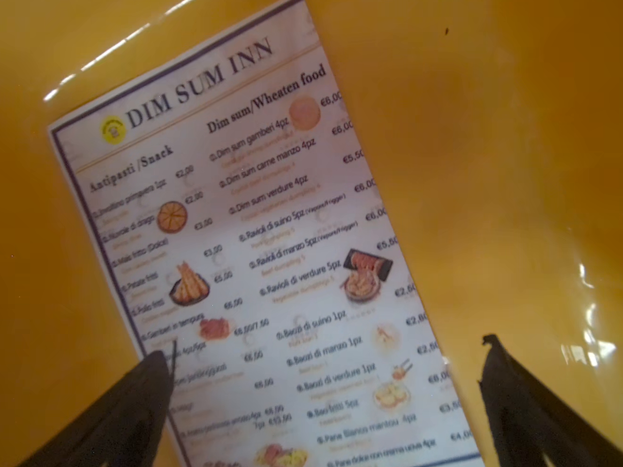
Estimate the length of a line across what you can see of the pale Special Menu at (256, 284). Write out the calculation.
Real size ≈ 13.9 cm
Endpoints: (131, 335), (392, 231)
Size in the image = √((392 − 131)² + (335 − 231)²) = 281 px
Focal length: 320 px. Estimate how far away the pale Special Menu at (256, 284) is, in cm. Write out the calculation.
Distance from the camera = focal length × real size ÷ size in the image = 320 × 13.9 ÷ 281 = 15.8 cm
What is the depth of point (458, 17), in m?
0.125
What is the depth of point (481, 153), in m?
0.129
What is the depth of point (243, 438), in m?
0.155
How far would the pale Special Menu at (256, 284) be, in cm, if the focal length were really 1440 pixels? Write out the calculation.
Distance from the camera = focal length × real size ÷ size in the image = 1440 × 13.9 ÷ 281 = 71.2 cm
